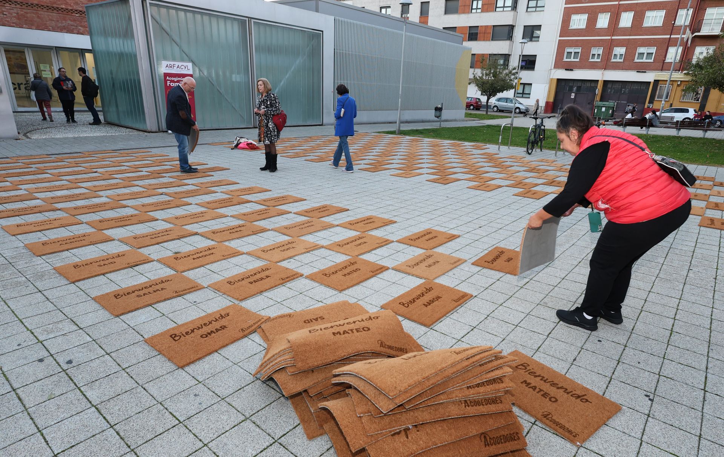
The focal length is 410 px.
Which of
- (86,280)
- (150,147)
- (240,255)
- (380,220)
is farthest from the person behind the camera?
(150,147)

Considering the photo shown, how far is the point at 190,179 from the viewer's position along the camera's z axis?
28.0ft

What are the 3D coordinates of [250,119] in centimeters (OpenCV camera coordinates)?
(-459, -449, 1714)

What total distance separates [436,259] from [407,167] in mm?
6347

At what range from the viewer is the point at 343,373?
2.30m

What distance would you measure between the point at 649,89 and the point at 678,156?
106 feet

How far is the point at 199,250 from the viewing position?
4.82m

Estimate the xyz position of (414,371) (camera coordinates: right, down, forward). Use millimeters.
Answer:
(273, 738, 2148)

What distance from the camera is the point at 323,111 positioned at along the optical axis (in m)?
20.2

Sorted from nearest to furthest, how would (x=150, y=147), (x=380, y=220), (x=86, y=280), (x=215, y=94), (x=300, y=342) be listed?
(x=300, y=342) → (x=86, y=280) → (x=380, y=220) → (x=150, y=147) → (x=215, y=94)

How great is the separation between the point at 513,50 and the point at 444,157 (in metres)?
41.3

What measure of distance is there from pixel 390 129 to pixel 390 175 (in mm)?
11708

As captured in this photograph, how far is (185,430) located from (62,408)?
77cm

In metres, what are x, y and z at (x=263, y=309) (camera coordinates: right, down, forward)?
(-0.85, 0.70, 3.60)

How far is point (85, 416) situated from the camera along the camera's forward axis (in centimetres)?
236

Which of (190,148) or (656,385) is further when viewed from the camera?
(190,148)

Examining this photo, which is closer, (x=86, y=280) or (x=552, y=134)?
(x=86, y=280)

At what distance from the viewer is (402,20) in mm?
23516

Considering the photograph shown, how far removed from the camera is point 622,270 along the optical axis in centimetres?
335

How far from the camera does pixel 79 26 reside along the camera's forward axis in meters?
21.0

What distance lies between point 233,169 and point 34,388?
761 cm

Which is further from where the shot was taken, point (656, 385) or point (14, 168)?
point (14, 168)

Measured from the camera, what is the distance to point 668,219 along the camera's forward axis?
9.71 ft
